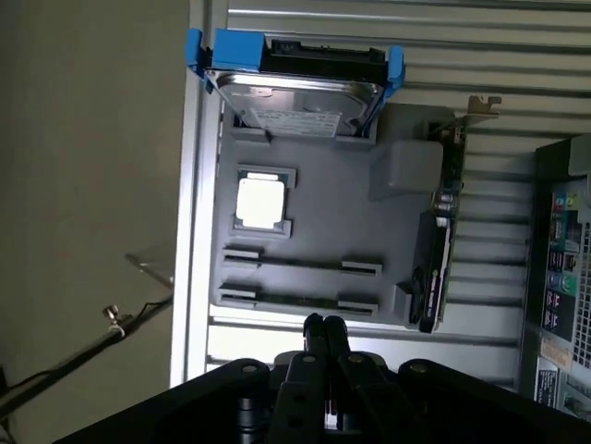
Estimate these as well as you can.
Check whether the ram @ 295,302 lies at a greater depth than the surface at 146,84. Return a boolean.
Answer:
False
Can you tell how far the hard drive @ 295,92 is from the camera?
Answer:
Approx. 206 mm.
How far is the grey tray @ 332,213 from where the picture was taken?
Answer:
Approx. 339 mm.
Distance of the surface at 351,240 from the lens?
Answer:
Approx. 339 mm.
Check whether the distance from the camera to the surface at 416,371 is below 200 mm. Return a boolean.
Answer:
True
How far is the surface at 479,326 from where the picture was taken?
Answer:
Approx. 347 mm.
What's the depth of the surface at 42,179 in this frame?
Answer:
Approx. 1270 mm.
